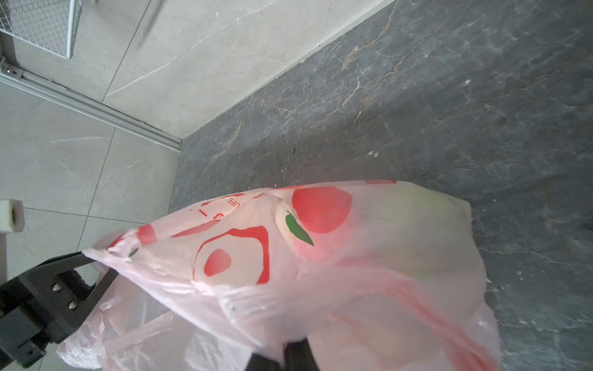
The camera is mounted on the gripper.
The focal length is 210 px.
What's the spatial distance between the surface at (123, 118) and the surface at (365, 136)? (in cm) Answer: 73 centimeters
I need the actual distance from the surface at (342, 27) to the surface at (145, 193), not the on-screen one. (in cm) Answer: 71 centimeters
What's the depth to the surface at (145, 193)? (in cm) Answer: 70 centimeters
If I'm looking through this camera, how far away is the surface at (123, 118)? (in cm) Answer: 65 centimeters
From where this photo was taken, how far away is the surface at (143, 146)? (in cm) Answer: 71 centimeters
